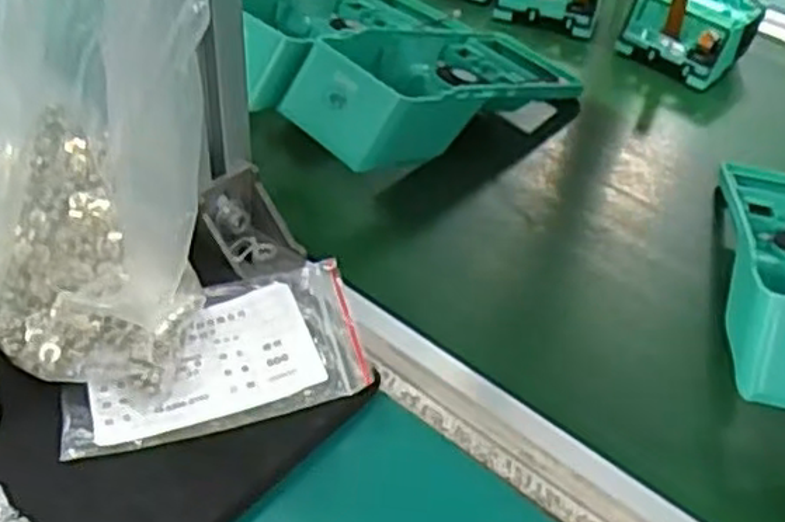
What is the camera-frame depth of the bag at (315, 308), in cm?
36.5
